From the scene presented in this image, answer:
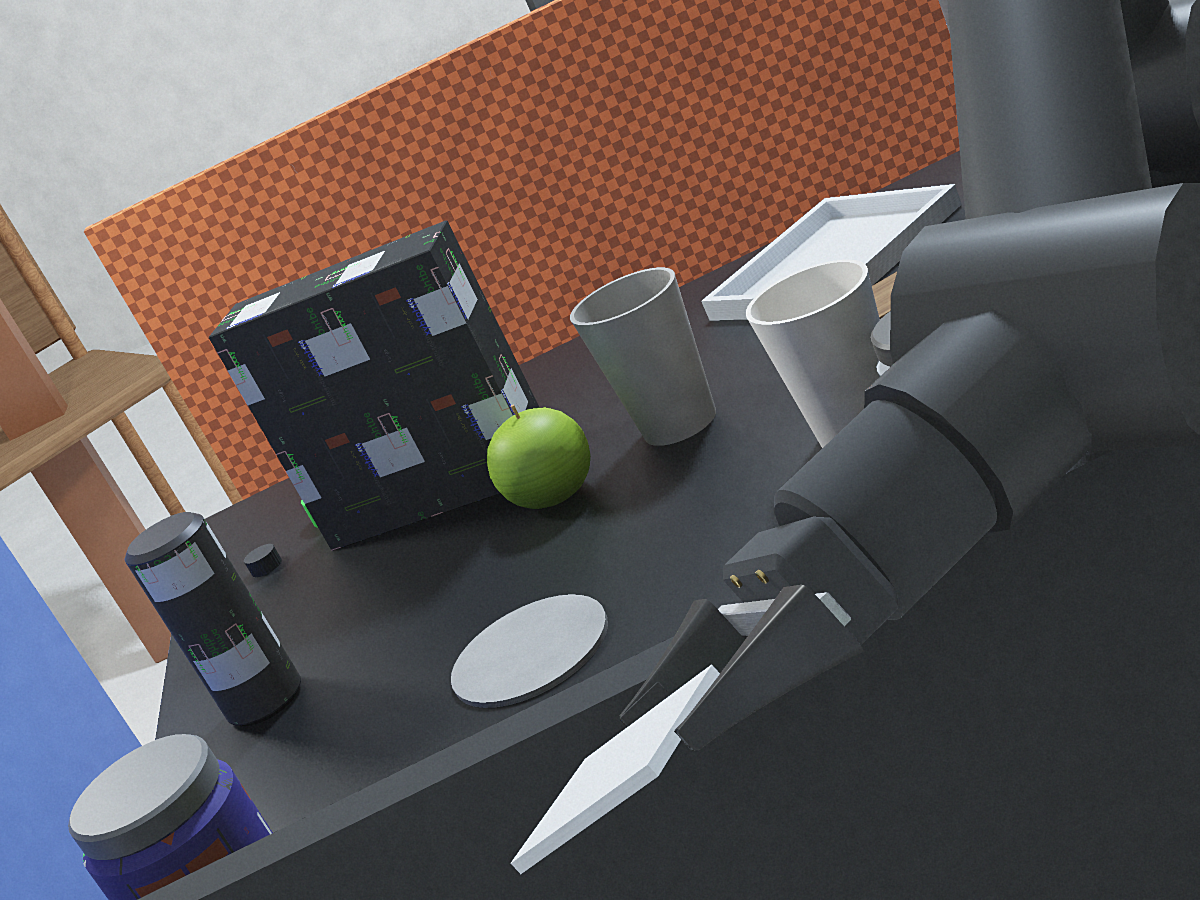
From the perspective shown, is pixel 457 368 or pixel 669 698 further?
pixel 457 368

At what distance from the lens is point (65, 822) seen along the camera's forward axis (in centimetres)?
120.5

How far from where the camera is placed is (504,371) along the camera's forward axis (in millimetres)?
1129

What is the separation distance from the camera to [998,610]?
0.614 metres

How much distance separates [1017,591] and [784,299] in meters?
0.412

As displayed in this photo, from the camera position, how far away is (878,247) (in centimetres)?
120.5

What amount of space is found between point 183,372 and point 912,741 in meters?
1.158

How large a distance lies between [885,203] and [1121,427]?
2.671ft

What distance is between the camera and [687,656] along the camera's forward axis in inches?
22.27

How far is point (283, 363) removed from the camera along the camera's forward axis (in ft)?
3.659

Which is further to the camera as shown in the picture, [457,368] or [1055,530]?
[457,368]

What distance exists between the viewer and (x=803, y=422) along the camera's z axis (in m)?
1.040

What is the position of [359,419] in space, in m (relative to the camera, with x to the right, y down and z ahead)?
(-0.172, -0.022, 1.130)

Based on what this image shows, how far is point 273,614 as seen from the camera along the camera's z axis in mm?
1129

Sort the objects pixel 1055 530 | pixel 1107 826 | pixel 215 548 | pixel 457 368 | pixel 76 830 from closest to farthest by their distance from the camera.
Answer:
pixel 1055 530 → pixel 1107 826 → pixel 76 830 → pixel 215 548 → pixel 457 368

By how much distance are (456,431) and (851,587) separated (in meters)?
0.664

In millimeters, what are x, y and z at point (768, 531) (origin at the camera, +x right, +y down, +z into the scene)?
(58, 28, 544)
